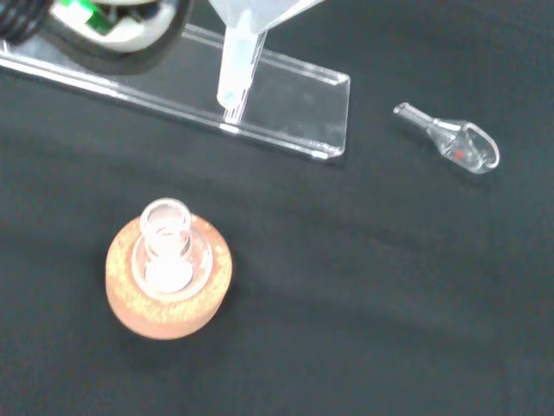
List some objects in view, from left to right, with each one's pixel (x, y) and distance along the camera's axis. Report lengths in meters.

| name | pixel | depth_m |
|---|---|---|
| round cork stand | [146, 315] | 0.320 |
| clear acrylic stand | [301, 107] | 0.480 |

